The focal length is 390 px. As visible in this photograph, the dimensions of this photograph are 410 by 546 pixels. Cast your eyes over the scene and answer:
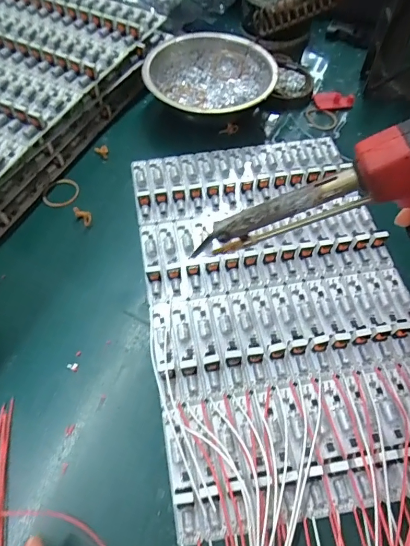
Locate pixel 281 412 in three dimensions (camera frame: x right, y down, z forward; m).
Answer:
(0.050, 0.090, 0.248)

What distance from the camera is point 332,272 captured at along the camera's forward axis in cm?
30.2

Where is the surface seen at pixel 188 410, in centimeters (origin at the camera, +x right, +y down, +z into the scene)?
(-1.0, 8.9, 24.9)

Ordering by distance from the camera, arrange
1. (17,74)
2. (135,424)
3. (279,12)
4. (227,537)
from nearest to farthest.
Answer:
(227,537) → (135,424) → (17,74) → (279,12)

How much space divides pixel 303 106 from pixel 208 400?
1.047 feet

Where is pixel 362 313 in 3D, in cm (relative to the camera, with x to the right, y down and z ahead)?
(11.6, 3.0, 28.3)

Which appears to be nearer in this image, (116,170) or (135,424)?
(135,424)

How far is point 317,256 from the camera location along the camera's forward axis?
1.004ft

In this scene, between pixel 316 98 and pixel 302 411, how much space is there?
1.070 feet

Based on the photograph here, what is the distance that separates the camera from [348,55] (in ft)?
1.538

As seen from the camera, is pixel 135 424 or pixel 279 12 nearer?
pixel 135 424

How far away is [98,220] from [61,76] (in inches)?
5.73

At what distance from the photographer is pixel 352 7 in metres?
0.399

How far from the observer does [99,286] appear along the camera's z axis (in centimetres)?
29.8

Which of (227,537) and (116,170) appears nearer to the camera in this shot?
(227,537)

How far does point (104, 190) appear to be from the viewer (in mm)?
351

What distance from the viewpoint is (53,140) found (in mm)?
349

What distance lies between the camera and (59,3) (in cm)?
41.5

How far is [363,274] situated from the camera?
0.301 metres

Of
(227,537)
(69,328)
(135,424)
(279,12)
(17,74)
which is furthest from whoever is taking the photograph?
(279,12)

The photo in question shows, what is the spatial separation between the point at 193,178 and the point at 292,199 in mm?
152

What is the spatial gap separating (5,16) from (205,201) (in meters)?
0.307

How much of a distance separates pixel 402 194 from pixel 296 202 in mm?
53
